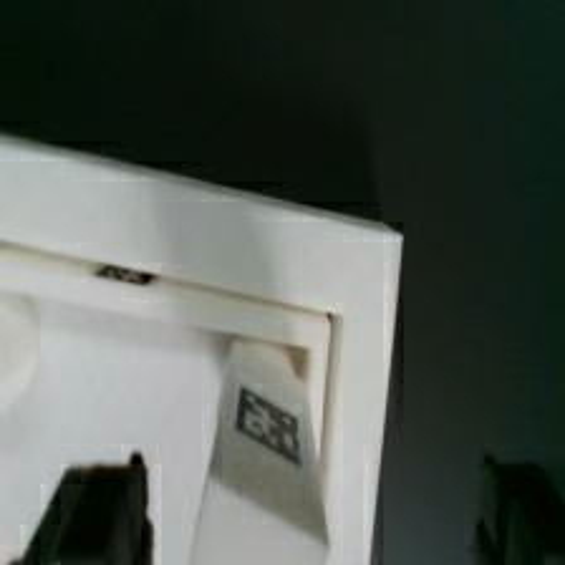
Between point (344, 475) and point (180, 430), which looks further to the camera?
point (180, 430)

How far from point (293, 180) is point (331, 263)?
0.113 feet

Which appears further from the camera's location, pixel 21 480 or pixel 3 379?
pixel 21 480

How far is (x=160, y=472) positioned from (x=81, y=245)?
0.069 metres

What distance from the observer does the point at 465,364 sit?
18.3 cm

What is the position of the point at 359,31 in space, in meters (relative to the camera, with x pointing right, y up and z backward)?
(0.030, 0.058, -0.167)

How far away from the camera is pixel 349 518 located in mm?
156

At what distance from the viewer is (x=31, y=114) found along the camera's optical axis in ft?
0.541

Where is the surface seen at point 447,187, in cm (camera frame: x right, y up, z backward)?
(7.0, 2.2, -17.4)

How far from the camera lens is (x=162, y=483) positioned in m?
0.180

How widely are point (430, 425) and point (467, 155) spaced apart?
0.070 metres

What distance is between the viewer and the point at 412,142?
17.2 cm

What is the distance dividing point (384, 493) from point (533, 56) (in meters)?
0.126

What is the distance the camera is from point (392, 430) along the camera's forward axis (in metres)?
0.184

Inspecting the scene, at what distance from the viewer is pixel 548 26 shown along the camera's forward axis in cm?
16.9

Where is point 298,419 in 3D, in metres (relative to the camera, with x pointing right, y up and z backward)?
(0.004, -0.025, -0.127)

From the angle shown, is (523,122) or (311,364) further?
(523,122)

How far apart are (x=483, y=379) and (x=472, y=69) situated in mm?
78

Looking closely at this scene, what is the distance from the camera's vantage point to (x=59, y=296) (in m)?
0.144

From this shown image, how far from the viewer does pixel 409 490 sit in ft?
0.616

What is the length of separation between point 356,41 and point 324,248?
0.056 m
